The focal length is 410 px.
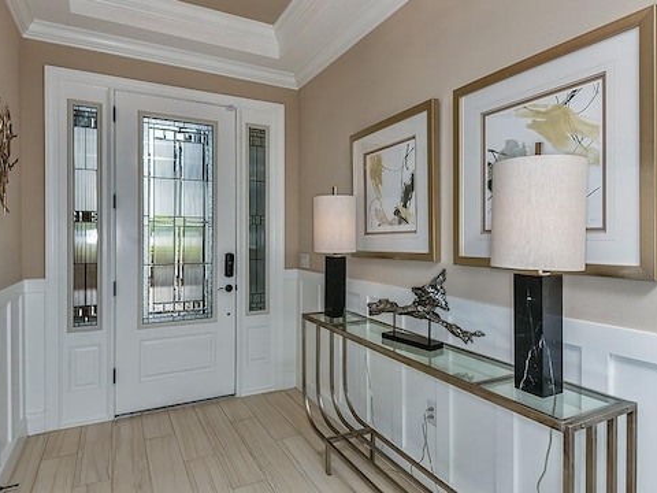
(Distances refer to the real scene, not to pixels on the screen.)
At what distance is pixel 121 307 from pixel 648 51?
10.4 feet

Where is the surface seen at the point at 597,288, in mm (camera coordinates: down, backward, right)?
(140, -1412, 898)

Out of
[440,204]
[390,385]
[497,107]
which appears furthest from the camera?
[390,385]

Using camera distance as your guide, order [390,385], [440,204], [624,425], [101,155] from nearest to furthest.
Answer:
[624,425]
[440,204]
[390,385]
[101,155]

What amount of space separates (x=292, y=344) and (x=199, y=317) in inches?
33.5

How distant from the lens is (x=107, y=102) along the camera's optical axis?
2.92m

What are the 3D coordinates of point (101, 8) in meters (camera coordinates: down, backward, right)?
(-1.54, -2.64, -1.47)

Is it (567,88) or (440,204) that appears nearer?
(567,88)

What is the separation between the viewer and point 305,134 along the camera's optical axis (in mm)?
3486

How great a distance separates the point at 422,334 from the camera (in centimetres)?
216

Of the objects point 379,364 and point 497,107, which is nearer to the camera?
point 497,107

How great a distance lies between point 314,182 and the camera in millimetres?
3338

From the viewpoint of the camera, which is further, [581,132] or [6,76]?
[6,76]

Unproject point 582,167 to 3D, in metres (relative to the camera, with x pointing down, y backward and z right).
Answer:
(-0.22, -1.20, 0.72)

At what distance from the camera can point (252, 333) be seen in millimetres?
3472

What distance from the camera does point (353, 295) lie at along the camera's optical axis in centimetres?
278

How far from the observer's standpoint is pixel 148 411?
3072 mm

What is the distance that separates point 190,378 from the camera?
127 inches

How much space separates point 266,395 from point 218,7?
2.98 meters

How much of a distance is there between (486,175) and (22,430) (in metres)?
3.09

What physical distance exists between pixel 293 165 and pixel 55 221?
1.85 m

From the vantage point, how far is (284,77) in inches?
139

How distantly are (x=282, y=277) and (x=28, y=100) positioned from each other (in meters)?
2.20
